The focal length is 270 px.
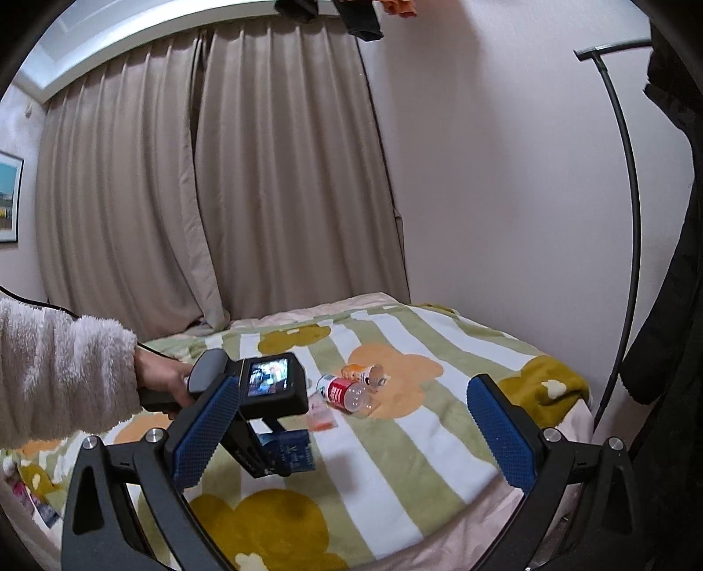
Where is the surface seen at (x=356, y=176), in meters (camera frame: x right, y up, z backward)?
(0.023, 0.600, -1.238)

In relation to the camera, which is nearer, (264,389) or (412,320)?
(264,389)

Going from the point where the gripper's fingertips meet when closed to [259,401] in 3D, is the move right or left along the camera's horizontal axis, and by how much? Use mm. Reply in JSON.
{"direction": "left", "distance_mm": 91}

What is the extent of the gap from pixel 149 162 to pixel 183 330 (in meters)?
0.88

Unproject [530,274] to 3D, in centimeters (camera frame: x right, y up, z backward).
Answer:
(48.0, 6.6, -61.3)

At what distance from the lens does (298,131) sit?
1138 millimetres

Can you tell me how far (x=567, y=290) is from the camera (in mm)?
500

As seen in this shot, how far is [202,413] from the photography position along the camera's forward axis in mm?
83

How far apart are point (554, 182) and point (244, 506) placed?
0.87 metres

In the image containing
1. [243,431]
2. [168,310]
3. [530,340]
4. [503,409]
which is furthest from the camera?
[168,310]

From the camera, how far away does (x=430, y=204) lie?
3.277ft

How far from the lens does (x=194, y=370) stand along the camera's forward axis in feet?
0.83

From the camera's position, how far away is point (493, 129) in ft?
1.88

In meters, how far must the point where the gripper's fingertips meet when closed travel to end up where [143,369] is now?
0.26

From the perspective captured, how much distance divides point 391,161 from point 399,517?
1338 millimetres

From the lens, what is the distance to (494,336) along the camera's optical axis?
0.64 meters

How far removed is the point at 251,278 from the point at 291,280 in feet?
0.65

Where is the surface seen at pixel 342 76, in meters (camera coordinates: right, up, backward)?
(-0.047, 1.212, -1.108)

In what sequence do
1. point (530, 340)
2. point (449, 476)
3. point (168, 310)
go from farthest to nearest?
point (168, 310) > point (530, 340) > point (449, 476)

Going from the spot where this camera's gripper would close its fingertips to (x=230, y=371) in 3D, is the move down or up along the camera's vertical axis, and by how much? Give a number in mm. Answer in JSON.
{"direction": "down", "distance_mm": 44}

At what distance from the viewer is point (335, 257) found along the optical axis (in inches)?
52.25

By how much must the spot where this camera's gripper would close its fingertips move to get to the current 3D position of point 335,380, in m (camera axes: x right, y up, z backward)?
(-0.032, -0.123, -0.384)

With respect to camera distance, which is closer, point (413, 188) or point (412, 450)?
point (412, 450)

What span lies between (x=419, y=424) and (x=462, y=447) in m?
0.09

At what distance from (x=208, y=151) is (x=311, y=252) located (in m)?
0.75

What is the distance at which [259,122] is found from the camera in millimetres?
1092
